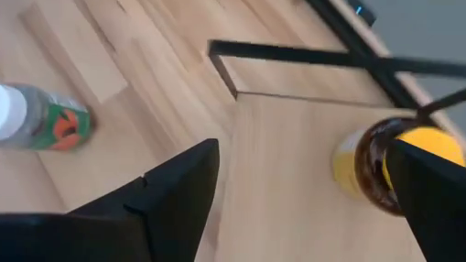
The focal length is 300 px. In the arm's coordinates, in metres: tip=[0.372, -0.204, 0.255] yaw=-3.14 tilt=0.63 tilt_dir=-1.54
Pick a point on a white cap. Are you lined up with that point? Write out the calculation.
White cap: pixel (6, 101)
Where the gripper would land if it went straight down: (291, 170)
Error right in the picture ~ -0.250 m
Error up in the picture ~ 0.055 m
Picture right, in the arm's axes = (cos(yaw), sin(yaw)) = (cos(-3.14), sin(-3.14)) = (-1.000, -0.002)
Picture up, in the arm's axes = (-sin(yaw), cos(yaw)) = (0.002, -1.000)
Move = error right * picture right + error up * picture up = -0.250 * (-1.000, -0.002) + 0.055 * (0.002, -1.000) = (0.250, -0.054) m
Goal = tip + move = (0.372, -0.204) + (0.250, -0.054) = (0.622, -0.258) m
Length of the move = sqrt(0.250**2 + (-0.054)**2) = 0.256 m
Lined up (within 0.02 m)? 0.256 >= 0.02, so no
